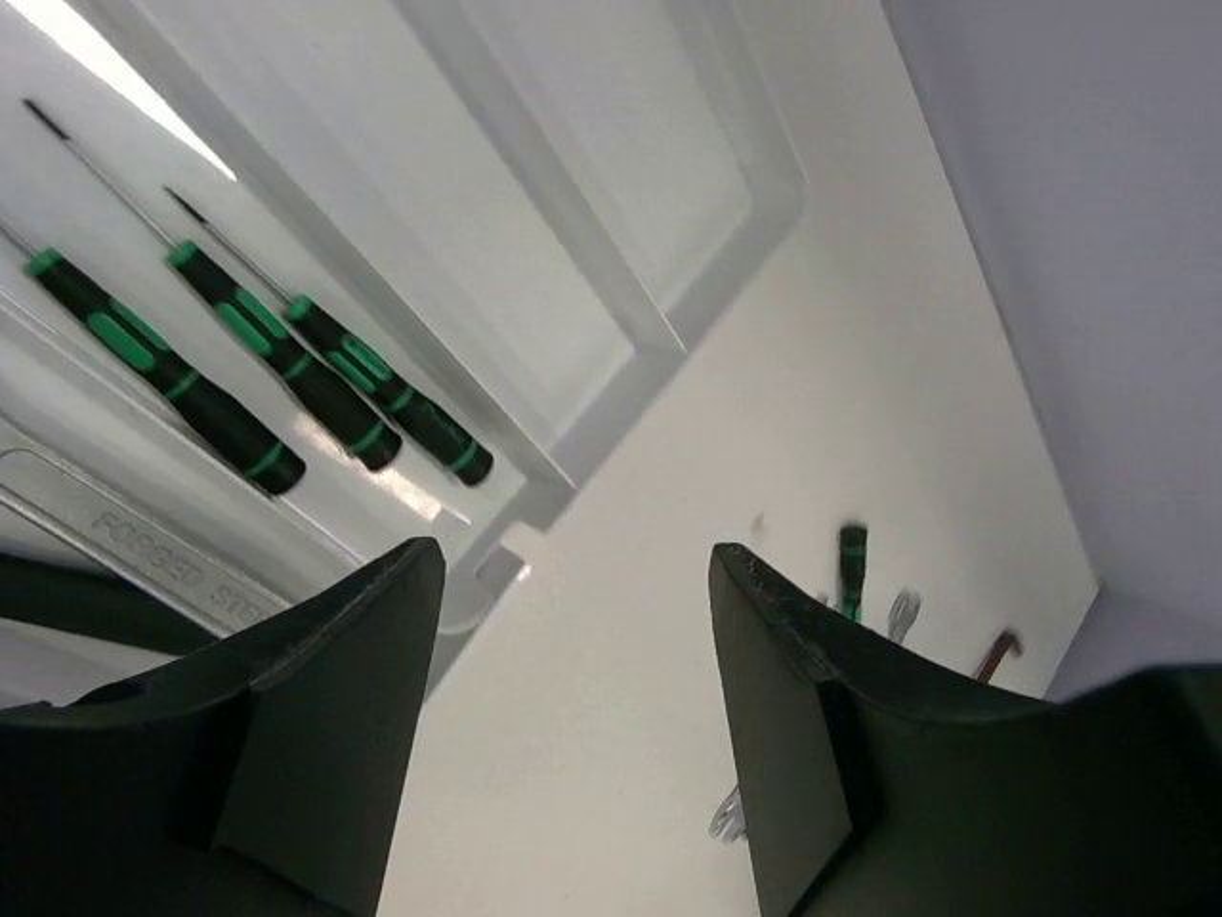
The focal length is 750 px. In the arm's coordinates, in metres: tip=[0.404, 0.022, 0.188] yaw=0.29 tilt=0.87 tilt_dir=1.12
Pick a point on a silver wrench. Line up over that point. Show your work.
Silver wrench: at (121, 537)
Going straight down, the gripper lands at: (322, 424)
Gap right in the picture ≈ -0.065 m
Gap up in the picture ≈ -0.030 m
Picture right, in the arm's axes = (cos(yaw), sin(yaw)) = (cos(0.29), sin(0.29)) = (0.958, 0.286)
Picture up, in the arm's axes = (-sin(yaw), cos(yaw)) = (-0.286, 0.958)
Move = gap right × picture right + gap up × picture up = -0.065 × (0.958, 0.286) + (-0.030) × (-0.286, 0.958) = (-0.054, -0.047) m
New position = tip + move = (0.404, 0.022) + (-0.054, -0.047) = (0.350, -0.025) m
Distance to move = √((-0.054)² + (-0.047)²) = 0.072 m
Lined up before the move (within 0.02 m)? 0.072 ≥ 0.02, so no
